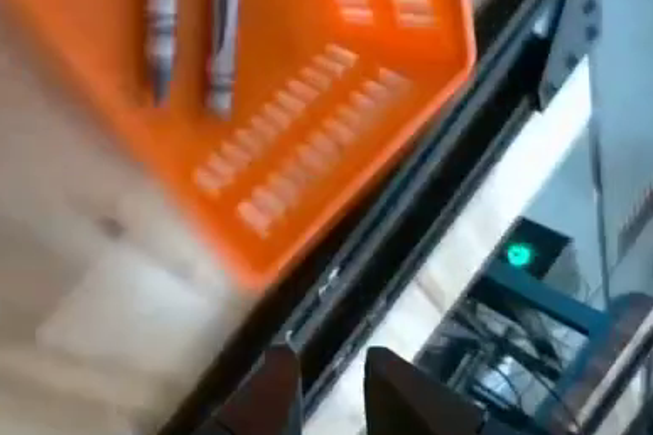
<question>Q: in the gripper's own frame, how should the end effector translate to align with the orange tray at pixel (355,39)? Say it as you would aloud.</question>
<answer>one centimetre to the right, then seven centimetres up</answer>
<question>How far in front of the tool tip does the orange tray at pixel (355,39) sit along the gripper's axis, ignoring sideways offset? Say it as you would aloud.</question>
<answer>thirteen centimetres</answer>
